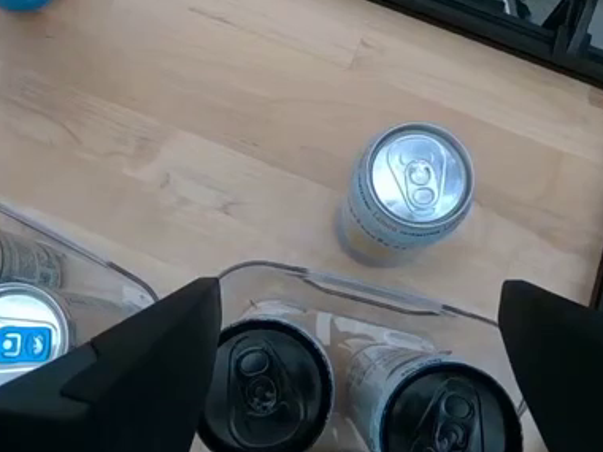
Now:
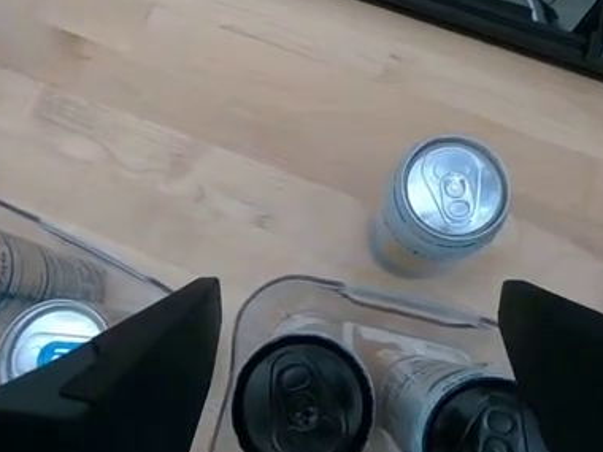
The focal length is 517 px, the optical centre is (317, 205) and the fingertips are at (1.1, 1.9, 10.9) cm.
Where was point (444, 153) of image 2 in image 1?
[410, 140]
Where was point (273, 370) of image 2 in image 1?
[232, 355]
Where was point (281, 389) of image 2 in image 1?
[240, 374]
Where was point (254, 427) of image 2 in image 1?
[212, 413]
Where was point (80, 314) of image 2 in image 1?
[34, 298]
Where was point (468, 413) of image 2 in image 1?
[427, 398]
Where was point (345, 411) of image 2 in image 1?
[304, 397]
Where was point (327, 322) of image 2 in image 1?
[293, 310]
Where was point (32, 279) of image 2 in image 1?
out of view
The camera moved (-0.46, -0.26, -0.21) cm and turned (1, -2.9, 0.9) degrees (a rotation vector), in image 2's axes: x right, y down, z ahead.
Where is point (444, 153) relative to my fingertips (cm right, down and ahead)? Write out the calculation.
Same point in image 1: (410, 140)
Lens distortion: small
With the camera's turn undone = (410, 140) rotated by (-1, 2.9, -0.9) degrees = (436, 147)
Parallax in x = 436 - 444 = -8 px, too small to triangulate
Estimated depth ≈ 26.0 cm
Right of the camera = (x - centre x) × depth / focal length = (444 - 317) × 26.0 / 517 = 6.4 cm
Down from the camera = (y - centre y) × depth / focal length = (153 - 205) × 26.0 / 517 = -2.6 cm
Offset = (right, down, depth) - fingertips = (6.4, -2.6, 26.0) - (1.1, 1.9, 10.9) = (5.3, -4.5, 15.1) cm
Would closing now pinch that exact spot? no
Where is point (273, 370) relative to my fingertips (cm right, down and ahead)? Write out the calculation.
Same point in image 1: (232, 355)
Lens distortion: small
With the camera's turn undone = (232, 355) rotated by (-1, 2.9, -0.9) degrees = (261, 365)
Parallax in x = 261 - 273 = -12 px
Pixels from centre = 261 - 317 = -56 px
Depth = (focal length × move right - pixels from centre × move ahead) / parallax = (517 × (-0.46) - (-56) × (-0.21)) / (-12) = (-237.82 - 11.76) / (-12) = -249.58 / (-12) = 20.8 cm
Right of the camera = (x - centre x) × depth / focal length = (273 - 317) × 20.8 / 517 = -1.8 cm
Down from the camera = (y - centre y) × depth / focal length = (370 - 205) × 20.8 / 517 = 6.6 cm
Offset = (right, down, depth) - fingertips = (-1.8, 6.6, 20.8) - (1.1, 1.9, 10.9) = (-2.9, 4.7, 9.9) cm
Would closing now pinch that exact spot? no
